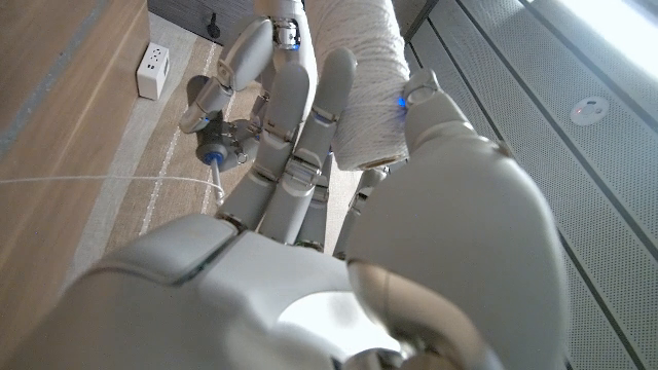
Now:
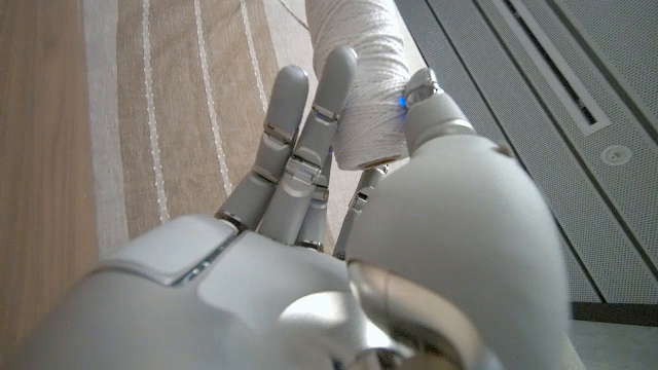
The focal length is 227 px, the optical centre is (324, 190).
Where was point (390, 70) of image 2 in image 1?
moved
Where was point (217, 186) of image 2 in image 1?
hidden
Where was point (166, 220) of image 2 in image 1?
hidden
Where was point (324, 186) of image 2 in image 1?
on the gripper
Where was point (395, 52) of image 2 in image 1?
moved
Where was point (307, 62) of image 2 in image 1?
hidden
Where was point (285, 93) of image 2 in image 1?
moved
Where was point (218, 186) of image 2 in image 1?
hidden
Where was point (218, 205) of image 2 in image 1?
hidden
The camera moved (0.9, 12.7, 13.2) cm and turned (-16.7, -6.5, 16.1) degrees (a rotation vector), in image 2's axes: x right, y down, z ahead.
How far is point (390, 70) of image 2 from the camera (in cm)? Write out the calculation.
Same point in image 1: it moved, so can't triangulate
Depth by eye ≈ 11.0 cm
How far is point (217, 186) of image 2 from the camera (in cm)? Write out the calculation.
Same point in image 1: hidden, so can't triangulate
Depth by eye ≈ 41.6 cm
